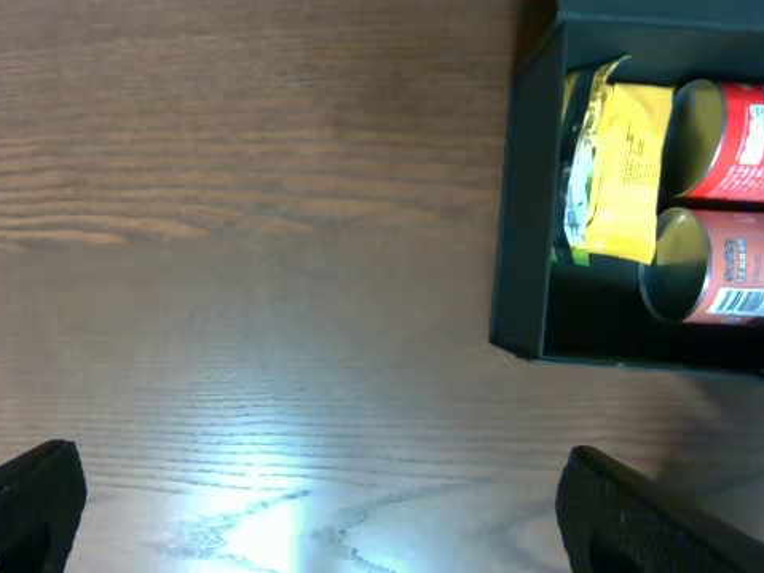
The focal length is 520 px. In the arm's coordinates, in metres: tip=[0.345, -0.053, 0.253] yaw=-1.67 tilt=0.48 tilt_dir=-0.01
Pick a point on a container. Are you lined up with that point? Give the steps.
Container: at (732, 275)
Spot straight below the gripper: (331, 342)
Error right in the image ~ 0.216 m
Error up in the image ~ 0.046 m
Image right, in the arm's axes = (cos(yaw), sin(yaw)) = (cos(-1.67), sin(-1.67)) = (-0.099, -0.995)
Image up, in the arm's axes = (-sin(yaw), cos(yaw)) = (0.995, -0.099)
Move = error right * image right + error up * image up = 0.216 * (-0.099, -0.995) + 0.046 * (0.995, -0.099) = (0.024, -0.219) m
Goal = tip + move = (0.345, -0.053) + (0.024, -0.219) = (0.369, -0.272) m
Length of the move = sqrt(0.024**2 + (-0.219)**2) = 0.220 m
Lined up (within 0.02 m)? 0.220 >= 0.02, so no
